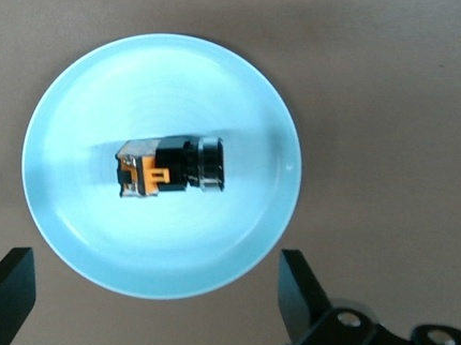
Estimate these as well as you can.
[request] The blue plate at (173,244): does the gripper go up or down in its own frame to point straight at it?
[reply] down
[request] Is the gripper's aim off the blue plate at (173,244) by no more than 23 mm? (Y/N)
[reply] N
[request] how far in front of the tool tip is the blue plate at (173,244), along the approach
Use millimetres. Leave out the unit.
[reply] 136
